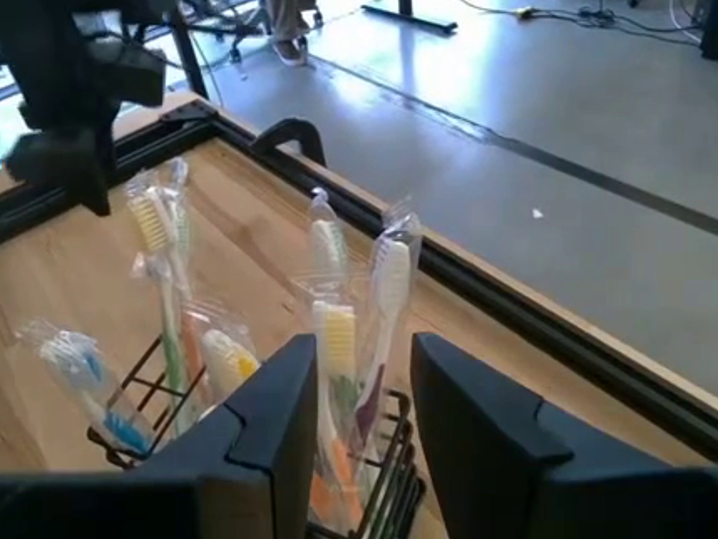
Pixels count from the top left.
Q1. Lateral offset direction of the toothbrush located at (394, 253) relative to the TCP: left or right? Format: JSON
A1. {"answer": "right"}

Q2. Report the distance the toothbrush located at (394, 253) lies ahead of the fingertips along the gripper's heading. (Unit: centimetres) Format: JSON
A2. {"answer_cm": 9.6}

